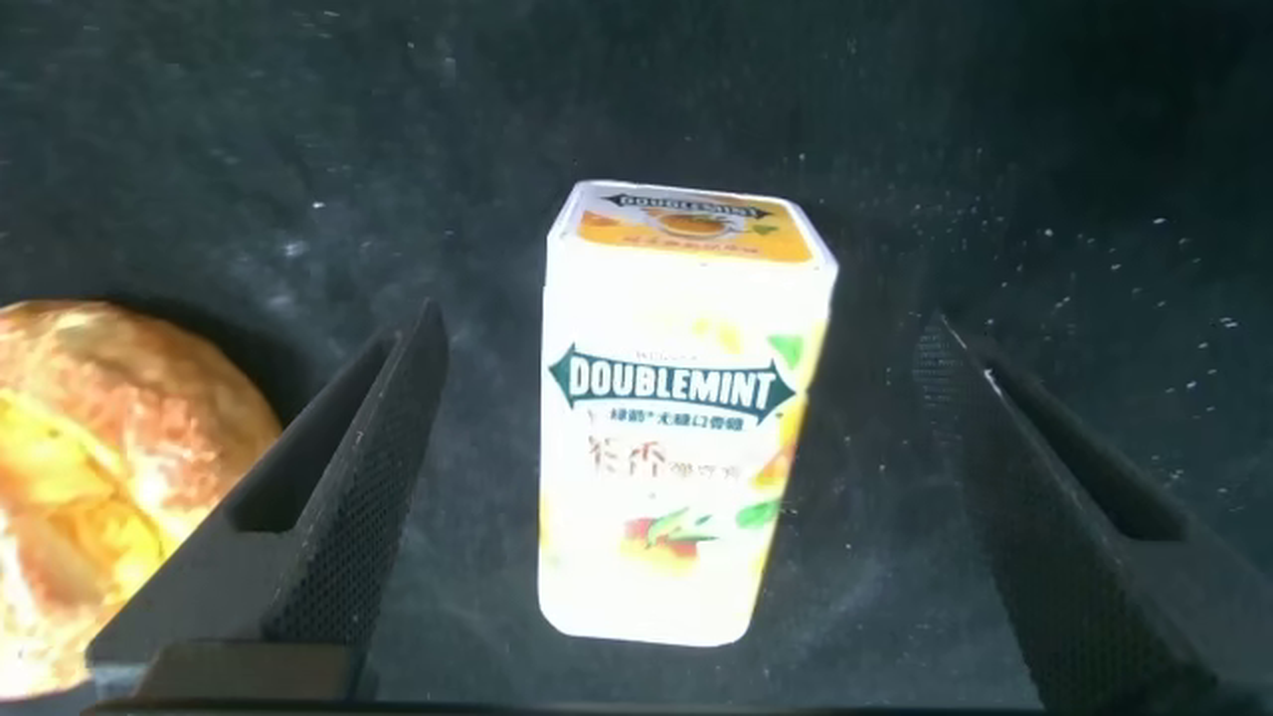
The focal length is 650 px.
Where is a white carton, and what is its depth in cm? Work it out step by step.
Position in the image: (673, 408)
Edges: (541, 403), (800, 426)
Apparent span = √((800 − 541)² + (426 − 403)²) = 260 px
Physical span ≈ 3.8 cm
Distance = focal length × physical span ÷ apparent span = 650 × 3.8 ÷ 260 = 9.5 cm
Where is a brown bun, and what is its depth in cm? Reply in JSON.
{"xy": [110, 468], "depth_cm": 11.7}
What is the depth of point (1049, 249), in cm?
12.3
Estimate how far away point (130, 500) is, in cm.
12.0
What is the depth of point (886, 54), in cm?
10.8
